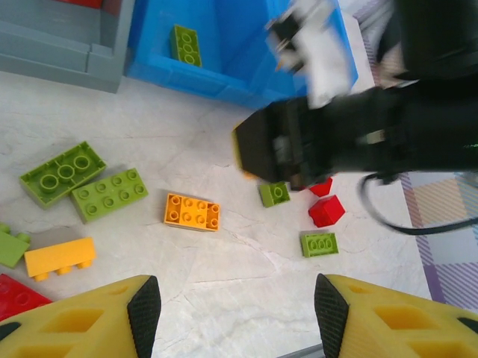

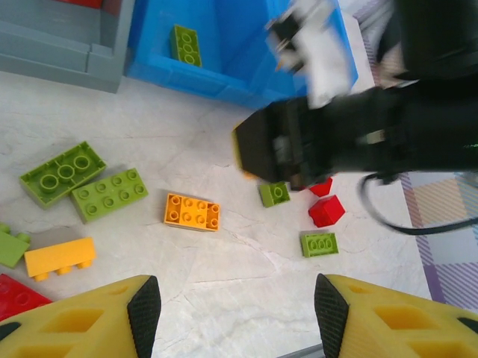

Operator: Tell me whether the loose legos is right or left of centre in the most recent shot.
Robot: left
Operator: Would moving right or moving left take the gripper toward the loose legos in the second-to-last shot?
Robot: left
